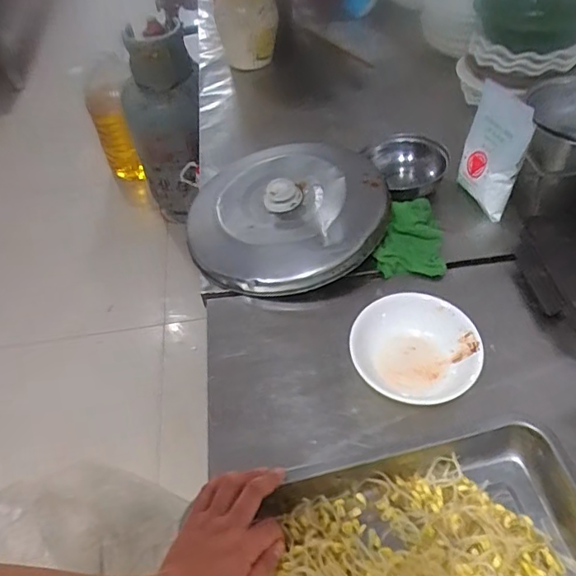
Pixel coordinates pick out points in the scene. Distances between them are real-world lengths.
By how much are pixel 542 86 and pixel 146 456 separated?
162.9 centimetres

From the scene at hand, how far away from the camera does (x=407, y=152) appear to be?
943 millimetres

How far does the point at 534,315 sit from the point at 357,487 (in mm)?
354

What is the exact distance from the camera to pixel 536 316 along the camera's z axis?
0.715 m

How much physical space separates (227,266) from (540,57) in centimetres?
69.1

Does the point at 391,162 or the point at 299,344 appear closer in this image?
the point at 299,344

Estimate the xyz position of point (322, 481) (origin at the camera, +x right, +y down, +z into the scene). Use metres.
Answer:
(0.036, 0.199, 0.540)

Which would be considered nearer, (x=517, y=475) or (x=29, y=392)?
(x=517, y=475)

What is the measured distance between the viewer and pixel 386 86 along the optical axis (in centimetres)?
132.1

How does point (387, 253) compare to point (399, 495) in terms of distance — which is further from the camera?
point (387, 253)

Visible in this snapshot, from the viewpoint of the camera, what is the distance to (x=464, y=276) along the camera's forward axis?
760 millimetres

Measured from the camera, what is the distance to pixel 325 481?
0.541 metres

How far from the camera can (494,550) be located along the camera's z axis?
0.493 meters

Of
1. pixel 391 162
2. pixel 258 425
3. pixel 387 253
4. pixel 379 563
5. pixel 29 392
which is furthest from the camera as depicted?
pixel 29 392

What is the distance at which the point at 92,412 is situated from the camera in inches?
74.94

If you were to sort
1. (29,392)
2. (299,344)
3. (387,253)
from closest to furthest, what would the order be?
(299,344) → (387,253) → (29,392)

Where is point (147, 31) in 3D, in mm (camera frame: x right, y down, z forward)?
(-666, -1212, 2497)

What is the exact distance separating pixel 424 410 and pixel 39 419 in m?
1.748

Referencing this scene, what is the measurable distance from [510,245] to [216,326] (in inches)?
18.42

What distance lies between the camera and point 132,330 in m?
1.891

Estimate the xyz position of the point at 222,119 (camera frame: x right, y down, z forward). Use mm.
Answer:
(-145, -371, 1161)

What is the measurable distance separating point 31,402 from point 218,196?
1.485 m

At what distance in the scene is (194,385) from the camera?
1.841m
